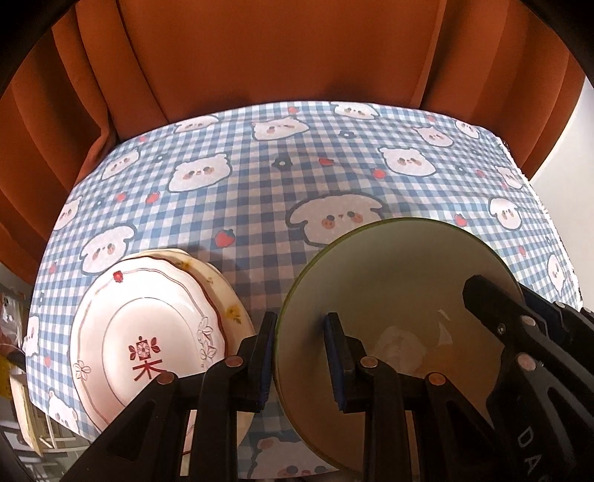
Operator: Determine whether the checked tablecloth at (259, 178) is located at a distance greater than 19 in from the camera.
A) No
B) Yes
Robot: A) No
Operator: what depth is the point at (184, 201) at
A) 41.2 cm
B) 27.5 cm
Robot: B) 27.5 cm
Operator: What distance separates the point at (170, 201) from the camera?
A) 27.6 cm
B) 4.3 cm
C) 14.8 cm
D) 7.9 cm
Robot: A) 27.6 cm
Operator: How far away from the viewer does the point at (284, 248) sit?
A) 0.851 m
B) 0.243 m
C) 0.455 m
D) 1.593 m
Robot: B) 0.243 m
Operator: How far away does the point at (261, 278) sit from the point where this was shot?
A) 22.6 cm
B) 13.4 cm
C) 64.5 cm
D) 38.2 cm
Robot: A) 22.6 cm
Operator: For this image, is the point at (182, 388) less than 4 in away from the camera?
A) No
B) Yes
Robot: B) Yes
